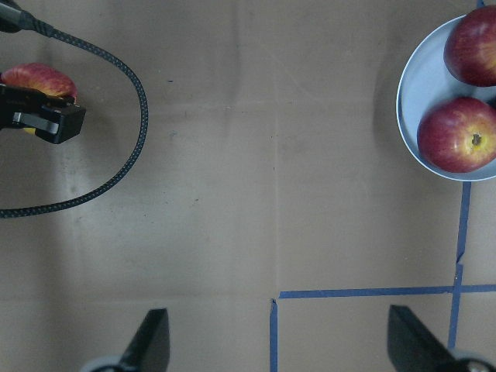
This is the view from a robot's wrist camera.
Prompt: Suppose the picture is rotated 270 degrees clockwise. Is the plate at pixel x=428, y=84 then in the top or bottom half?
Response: top

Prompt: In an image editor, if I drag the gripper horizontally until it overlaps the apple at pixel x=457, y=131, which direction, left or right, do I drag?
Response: right

